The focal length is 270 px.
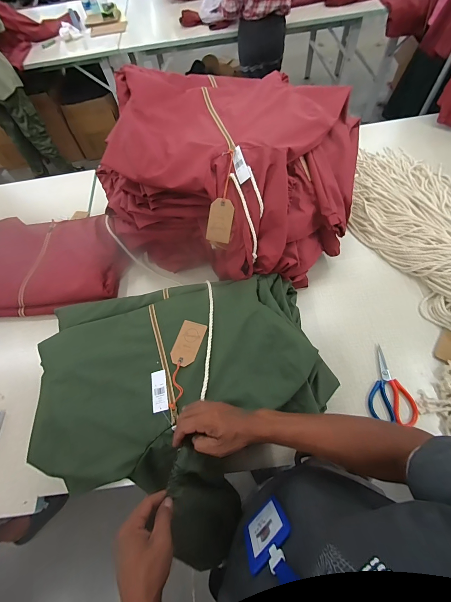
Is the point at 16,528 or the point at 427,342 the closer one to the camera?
the point at 427,342

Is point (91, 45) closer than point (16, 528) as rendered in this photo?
No

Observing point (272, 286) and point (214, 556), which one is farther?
point (272, 286)

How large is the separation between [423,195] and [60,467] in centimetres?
123.8

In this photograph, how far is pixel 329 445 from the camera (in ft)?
1.28

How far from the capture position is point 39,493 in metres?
0.61

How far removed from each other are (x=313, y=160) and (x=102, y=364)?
27.13 inches

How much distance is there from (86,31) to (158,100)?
1915 mm

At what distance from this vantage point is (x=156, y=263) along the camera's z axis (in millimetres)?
857

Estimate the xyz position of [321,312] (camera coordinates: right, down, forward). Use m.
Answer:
(0.273, 0.032, 0.764)

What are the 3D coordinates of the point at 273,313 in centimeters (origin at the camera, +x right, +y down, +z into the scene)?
(10.8, 2.8, 60.6)

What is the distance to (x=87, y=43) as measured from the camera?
1857 mm

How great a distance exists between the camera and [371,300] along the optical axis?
76.7 cm

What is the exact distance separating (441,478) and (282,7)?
2.19 meters

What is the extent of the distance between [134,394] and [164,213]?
451 mm

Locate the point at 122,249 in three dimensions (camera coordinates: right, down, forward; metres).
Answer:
(-0.326, -0.163, 0.847)

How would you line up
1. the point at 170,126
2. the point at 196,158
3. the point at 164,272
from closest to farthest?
the point at 196,158
the point at 170,126
the point at 164,272

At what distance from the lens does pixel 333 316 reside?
757 mm

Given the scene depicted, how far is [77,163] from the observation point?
226.1 centimetres

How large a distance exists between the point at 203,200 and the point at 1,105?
200.9cm

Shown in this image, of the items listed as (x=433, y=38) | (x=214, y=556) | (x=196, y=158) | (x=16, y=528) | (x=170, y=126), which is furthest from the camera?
(x=433, y=38)

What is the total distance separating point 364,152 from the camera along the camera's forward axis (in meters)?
1.04

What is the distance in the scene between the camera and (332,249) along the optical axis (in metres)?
0.78
